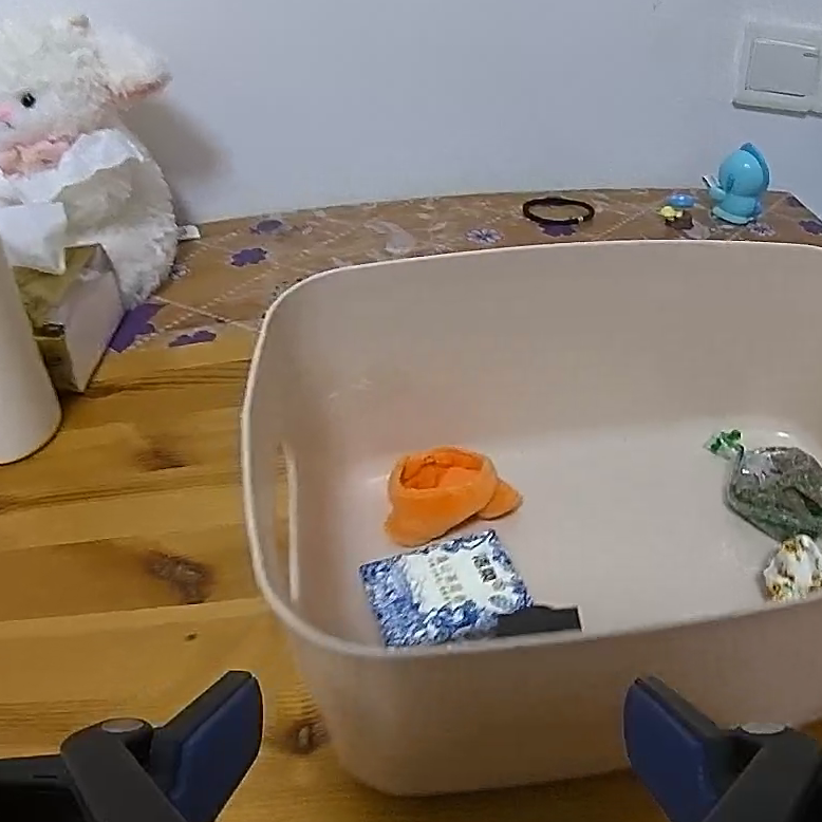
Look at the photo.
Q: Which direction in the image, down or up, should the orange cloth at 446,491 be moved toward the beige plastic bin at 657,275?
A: up
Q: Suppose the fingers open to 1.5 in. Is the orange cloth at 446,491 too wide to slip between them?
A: yes
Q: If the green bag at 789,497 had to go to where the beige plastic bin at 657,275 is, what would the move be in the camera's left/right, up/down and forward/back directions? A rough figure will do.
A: left 3 in / up 4 in / back 0 in
